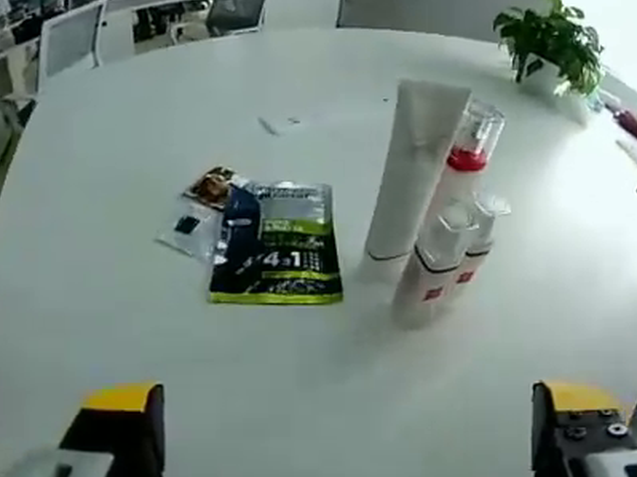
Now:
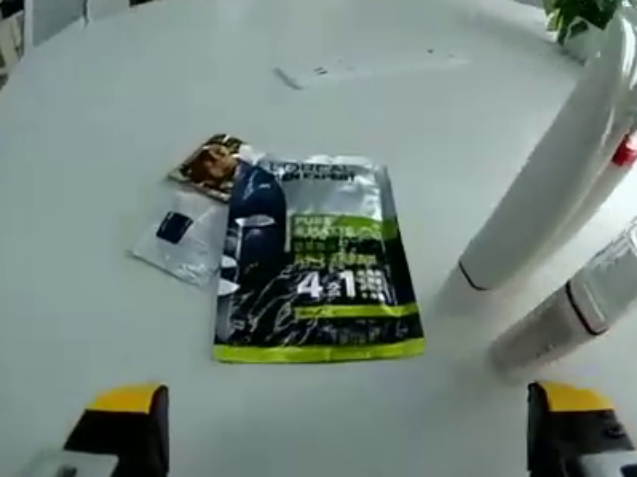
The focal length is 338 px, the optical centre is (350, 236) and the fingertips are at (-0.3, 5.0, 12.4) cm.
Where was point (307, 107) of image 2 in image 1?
[282, 148]
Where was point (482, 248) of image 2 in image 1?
[376, 232]
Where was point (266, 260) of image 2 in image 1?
[245, 245]
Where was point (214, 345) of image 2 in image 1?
[209, 292]
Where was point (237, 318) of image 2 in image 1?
[225, 277]
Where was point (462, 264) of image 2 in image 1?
[366, 244]
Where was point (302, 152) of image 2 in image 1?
[274, 179]
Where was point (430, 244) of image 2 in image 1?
[352, 236]
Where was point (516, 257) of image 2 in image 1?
[396, 236]
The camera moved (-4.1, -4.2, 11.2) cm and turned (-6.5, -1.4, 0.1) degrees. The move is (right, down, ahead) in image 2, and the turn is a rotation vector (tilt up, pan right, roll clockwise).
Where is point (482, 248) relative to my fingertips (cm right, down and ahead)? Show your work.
In image 1: (376, 232)
Lens distortion: too large to triangulate
Depth by eye ≈ 16.1 cm
Right of the camera ≈ 6.7 cm
Down from the camera ≈ 0.6 cm
From the fingertips = (right, down, depth) - fingertips = (6.7, 0.6, 16.1) - (-0.3, 5.0, 12.4) = (7.0, -4.4, 3.7) cm
Between the fingers? no
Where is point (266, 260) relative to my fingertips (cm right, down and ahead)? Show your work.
In image 1: (245, 245)
Lens distortion: small
Corrected for the turn = (245, 245) rotated by (6.5, 1.4, -0.1) degrees = (254, 207)
Parallax in y = 207 - 260 = -53 px
Pixels from centre = 207 - 236 = -29 px
Depth = (focal length × move down - pixels from centre × move ahead) / parallax = (338 × (-4.2) - (-29) × 11.2) / (-53) = (-1419.6 - (-324.8)) / (-53) = -1094.8 / (-53) = 20.7 cm
Right of the camera = (x - centre x) × depth / focal length = (266 - 350) × 20.7 / 338 = -5.1 cm
Down from the camera = (y - centre y) × depth / focal length = (260 - 236) × 20.7 / 338 = 1.5 cm
From the fingertips = (right, down, depth) - fingertips = (-5.1, 1.5, 20.7) - (-0.3, 5.0, 12.4) = (-4.8, -3.5, 8.3) cm
Between the fingers? no
